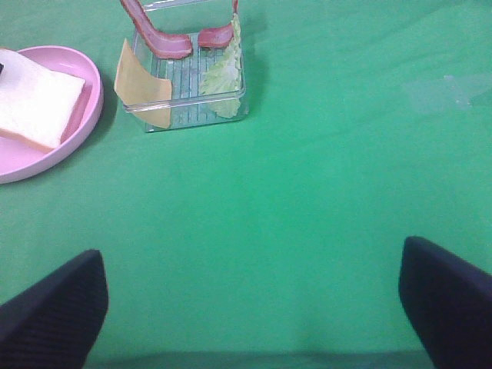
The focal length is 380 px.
Q1. Getting the green cloth @ column 251, row 234 to the bread slice @ column 38, row 95 means moving it which way on screen, right or left? Format: JSON
A1. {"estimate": "left"}

Q2. In image coordinates, must the green cloth @ column 251, row 234 move up or down to reach the bread slice @ column 38, row 95? Format: JSON
A2. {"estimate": "up"}

Q3. Work out the camera-relative left/right, up/down and forward/back move that takes the plate @ column 21, row 161 to the spot where the green cloth @ column 251, row 234 is. (Unit: centimetres) Positive means right and up and forward. Format: JSON
A3. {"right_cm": 25.8, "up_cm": -6.9, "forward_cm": -8.0}

